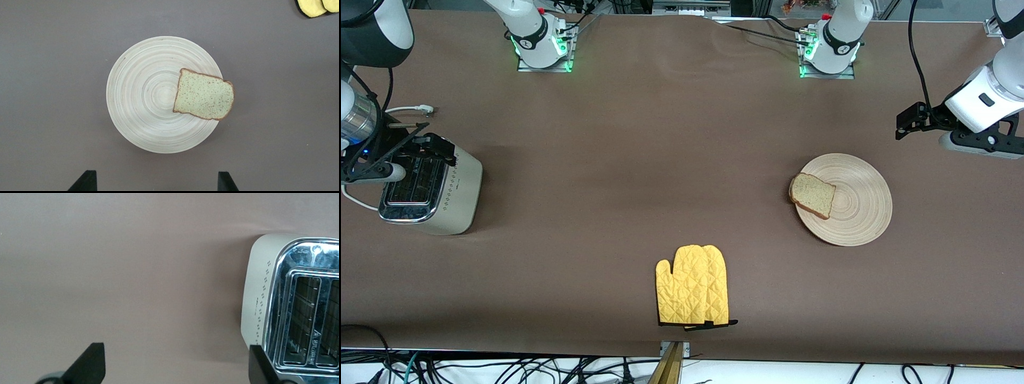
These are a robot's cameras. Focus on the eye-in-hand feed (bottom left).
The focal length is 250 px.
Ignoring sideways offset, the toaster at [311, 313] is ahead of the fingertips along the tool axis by 196 mm.
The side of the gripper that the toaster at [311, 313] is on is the right.
